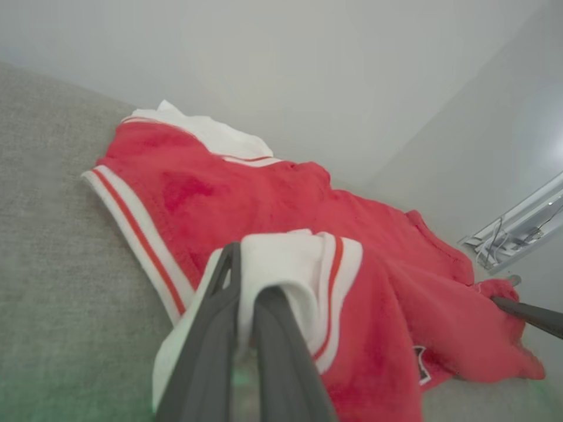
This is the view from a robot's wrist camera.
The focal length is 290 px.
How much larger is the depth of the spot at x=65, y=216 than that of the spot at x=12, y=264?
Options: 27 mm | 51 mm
27 mm
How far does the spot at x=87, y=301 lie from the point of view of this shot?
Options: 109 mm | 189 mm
109 mm
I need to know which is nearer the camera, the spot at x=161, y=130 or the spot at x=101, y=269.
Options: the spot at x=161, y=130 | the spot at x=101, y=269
the spot at x=101, y=269
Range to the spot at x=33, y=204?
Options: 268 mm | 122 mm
122 mm
